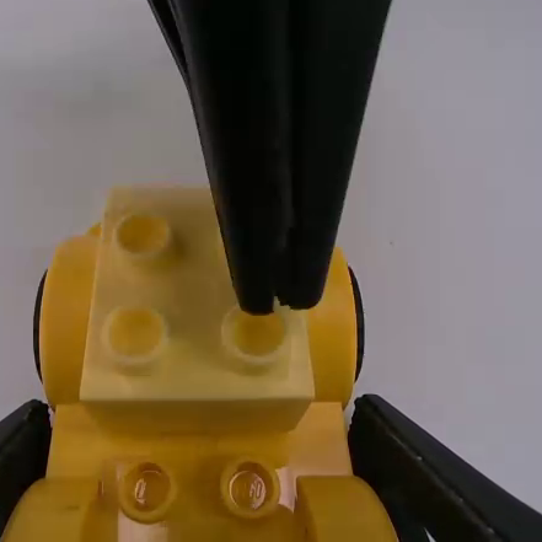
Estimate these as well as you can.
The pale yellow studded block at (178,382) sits 0.03 m from the gripper's fingertips.
